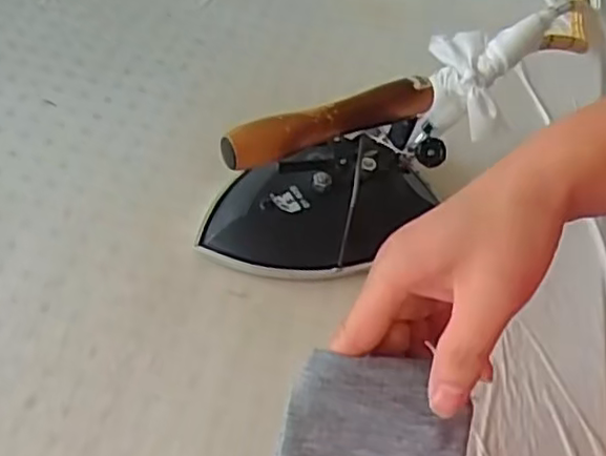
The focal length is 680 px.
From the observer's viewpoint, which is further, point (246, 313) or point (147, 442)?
point (246, 313)

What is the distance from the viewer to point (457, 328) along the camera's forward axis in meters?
0.318

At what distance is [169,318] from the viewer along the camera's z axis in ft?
1.717

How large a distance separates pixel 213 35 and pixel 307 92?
0.118 metres

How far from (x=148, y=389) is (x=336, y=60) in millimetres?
400

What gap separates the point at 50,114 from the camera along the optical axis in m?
0.648

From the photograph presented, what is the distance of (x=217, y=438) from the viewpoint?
45.9cm

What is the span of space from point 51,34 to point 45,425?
44.1 cm

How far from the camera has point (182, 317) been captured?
0.524 metres

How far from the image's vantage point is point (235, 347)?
1.662ft

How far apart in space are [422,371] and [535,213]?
9.7cm

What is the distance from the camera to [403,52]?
2.321 feet

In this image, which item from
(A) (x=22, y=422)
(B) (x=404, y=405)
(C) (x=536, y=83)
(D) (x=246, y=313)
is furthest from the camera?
(C) (x=536, y=83)

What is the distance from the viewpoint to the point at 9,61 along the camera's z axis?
684mm

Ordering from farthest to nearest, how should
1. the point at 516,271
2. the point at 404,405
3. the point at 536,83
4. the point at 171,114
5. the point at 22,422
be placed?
the point at 536,83, the point at 171,114, the point at 22,422, the point at 404,405, the point at 516,271

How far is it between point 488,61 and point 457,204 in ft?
0.858

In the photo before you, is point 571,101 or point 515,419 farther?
point 571,101

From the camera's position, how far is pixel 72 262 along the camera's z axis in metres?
0.540

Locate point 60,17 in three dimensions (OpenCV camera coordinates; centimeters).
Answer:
(-26.7, -23.2, 75.0)

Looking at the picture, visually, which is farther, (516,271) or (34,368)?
(34,368)

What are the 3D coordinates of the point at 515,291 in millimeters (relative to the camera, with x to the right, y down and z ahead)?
(98, 29, 316)

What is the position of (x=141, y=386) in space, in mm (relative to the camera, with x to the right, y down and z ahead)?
(-114, 111, 481)

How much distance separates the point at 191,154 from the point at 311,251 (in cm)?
16.3
